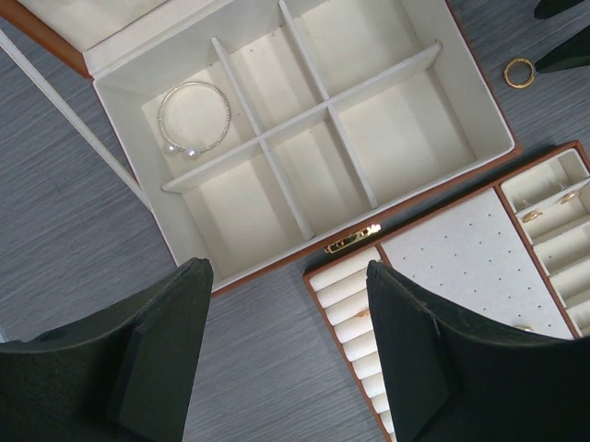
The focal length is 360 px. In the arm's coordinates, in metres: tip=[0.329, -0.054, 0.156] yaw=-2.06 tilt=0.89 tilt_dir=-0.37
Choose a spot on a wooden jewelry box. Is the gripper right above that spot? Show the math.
Wooden jewelry box: at (363, 105)
Where the gripper would land: (307, 251)
Error right in the picture ~ 0.038 m
Error up in the picture ~ 0.107 m
Picture right, in the arm's axes = (cos(yaw), sin(yaw)) = (cos(-2.06), sin(-2.06)) = (-0.470, -0.883)
Picture up, in the arm's axes = (-sin(yaw), cos(yaw)) = (0.883, -0.470)
Move = error right * picture right + error up * picture up = 0.038 * (-0.470, -0.883) + 0.107 * (0.883, -0.470) = (0.077, -0.084) m
New position = tip + move = (0.329, -0.054) + (0.077, -0.084) = (0.406, -0.138) m
Distance to move = sqrt(0.077**2 + (-0.084)**2) = 0.114 m
Lined up (within 0.02 m)? 0.114 >= 0.02, so no
